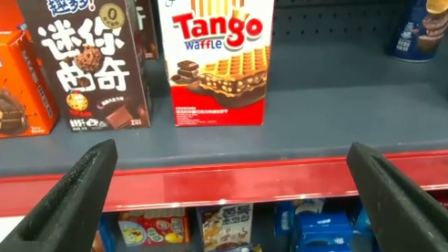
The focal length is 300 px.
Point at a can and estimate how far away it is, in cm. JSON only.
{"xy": [425, 21], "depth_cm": 40.3}
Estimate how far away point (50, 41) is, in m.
0.258
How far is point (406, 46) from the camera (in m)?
0.430
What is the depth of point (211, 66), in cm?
28.0
